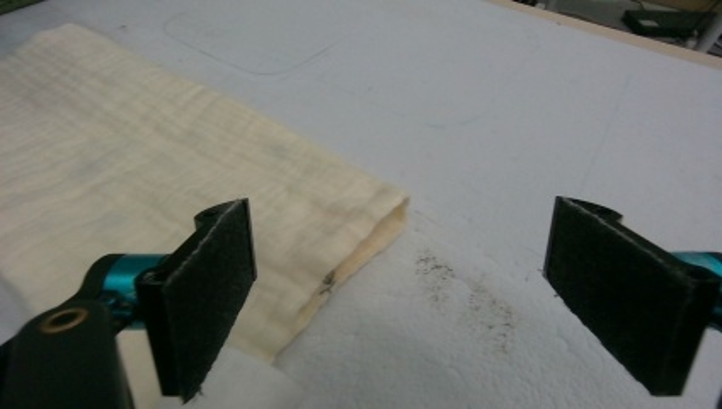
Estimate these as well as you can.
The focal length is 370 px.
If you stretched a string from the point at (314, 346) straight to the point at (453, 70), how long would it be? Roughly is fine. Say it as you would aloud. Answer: two hundred twenty-three millimetres
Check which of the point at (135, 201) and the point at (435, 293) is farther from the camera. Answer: the point at (135, 201)
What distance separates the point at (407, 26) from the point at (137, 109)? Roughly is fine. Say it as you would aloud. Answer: two hundred twenty-five millimetres
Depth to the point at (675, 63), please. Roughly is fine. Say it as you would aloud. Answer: two hundred ninety millimetres
